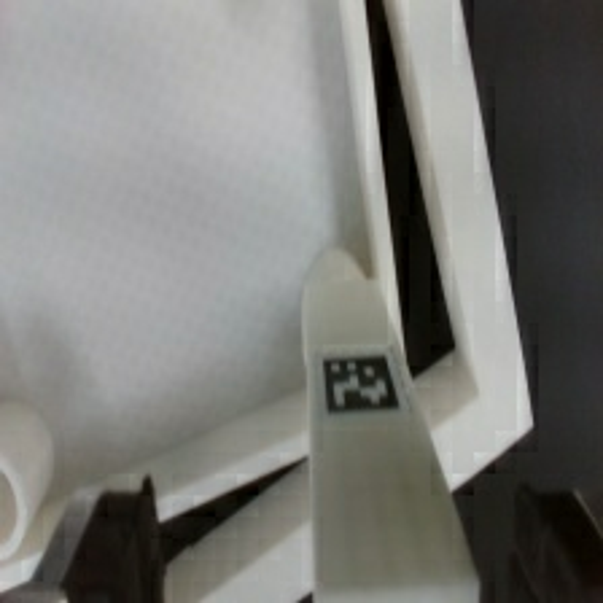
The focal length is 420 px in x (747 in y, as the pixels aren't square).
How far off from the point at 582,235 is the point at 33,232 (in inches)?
10.11

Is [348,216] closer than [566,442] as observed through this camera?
Yes

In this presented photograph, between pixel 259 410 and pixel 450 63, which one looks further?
pixel 259 410

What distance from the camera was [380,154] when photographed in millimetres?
192

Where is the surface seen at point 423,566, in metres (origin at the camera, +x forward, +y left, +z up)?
(0.082, -0.023, -0.029)

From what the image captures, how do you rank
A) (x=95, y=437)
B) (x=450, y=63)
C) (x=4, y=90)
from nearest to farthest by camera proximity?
(x=450, y=63) < (x=4, y=90) < (x=95, y=437)

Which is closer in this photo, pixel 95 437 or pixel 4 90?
pixel 4 90

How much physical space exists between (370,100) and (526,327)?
0.335 feet

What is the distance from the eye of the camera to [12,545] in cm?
19.6

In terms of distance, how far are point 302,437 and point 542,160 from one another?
5.20 inches

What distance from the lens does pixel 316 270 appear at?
0.659 feet

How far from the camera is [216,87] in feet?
0.609

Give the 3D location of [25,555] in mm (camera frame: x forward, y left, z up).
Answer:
(199, 131, -68)

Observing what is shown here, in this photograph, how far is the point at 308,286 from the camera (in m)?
0.202

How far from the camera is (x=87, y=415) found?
21.2 centimetres

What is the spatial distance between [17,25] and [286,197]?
0.120 m

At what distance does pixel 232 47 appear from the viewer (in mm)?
183

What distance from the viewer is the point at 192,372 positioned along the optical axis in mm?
210

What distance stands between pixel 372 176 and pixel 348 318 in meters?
0.054

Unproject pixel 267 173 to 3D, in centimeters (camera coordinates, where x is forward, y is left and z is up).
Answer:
(19.3, 1.7, 3.2)

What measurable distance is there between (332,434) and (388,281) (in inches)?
3.18

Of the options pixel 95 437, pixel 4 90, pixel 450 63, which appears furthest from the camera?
pixel 95 437

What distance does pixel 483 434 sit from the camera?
0.189m
